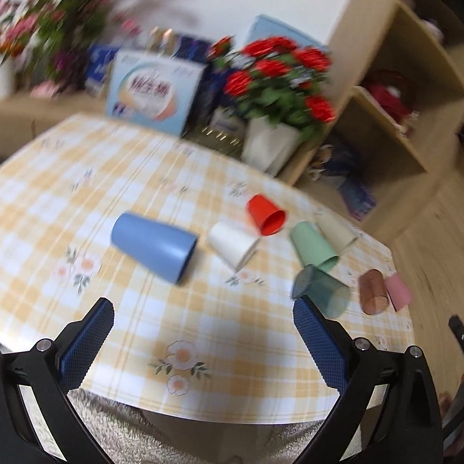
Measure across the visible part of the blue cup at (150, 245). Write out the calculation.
True size: about 5.8 cm
Edge pixels: (142, 264), (161, 222)
Size in the image = sqrt((161 - 142)^2 + (264 - 222)^2) = 46 px
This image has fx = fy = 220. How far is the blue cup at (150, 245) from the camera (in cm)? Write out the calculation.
Depth = focal length * true size / size in the image = 220 * 5.8 / 46 = 27.7 cm
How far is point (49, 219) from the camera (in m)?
0.293
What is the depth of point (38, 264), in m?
0.244
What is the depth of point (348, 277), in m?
0.451
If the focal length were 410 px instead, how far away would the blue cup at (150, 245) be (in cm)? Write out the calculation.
Depth = focal length * true size / size in the image = 410 * 5.8 / 46 = 51.7 cm
